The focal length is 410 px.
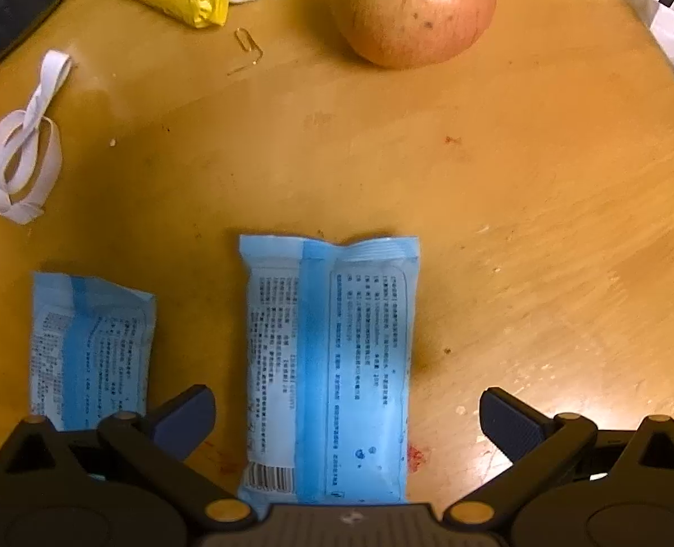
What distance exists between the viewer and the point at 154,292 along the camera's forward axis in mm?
186

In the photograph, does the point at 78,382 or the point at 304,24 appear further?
the point at 304,24

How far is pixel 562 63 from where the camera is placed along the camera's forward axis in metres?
0.20

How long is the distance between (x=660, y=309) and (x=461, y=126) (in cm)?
15.1

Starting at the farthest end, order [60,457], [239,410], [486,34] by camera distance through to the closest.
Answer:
[486,34] → [239,410] → [60,457]

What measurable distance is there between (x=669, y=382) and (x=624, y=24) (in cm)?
24.9

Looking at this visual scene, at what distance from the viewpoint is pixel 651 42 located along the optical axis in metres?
0.21

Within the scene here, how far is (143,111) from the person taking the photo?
0.20 metres

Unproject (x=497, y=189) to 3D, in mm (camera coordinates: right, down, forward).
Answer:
(78, -41, 190)

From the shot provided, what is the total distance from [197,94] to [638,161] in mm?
255

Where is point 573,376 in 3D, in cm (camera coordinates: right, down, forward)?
(11.7, 5.0, 17.7)

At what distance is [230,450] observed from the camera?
175mm

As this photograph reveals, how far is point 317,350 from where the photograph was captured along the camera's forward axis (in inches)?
6.25

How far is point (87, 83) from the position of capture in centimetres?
20.4

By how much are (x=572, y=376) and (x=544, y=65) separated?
0.17m

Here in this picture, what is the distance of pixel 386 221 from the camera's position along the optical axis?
0.618 ft

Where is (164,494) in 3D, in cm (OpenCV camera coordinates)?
(-3.0, 3.8, 6.0)

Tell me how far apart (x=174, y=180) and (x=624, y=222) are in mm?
238

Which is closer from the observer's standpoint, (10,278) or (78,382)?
(78,382)

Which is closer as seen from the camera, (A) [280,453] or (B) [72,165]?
(A) [280,453]

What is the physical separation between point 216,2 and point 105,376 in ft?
0.64

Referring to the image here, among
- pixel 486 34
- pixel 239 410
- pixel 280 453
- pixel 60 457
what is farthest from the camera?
pixel 486 34

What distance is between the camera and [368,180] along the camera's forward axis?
191mm
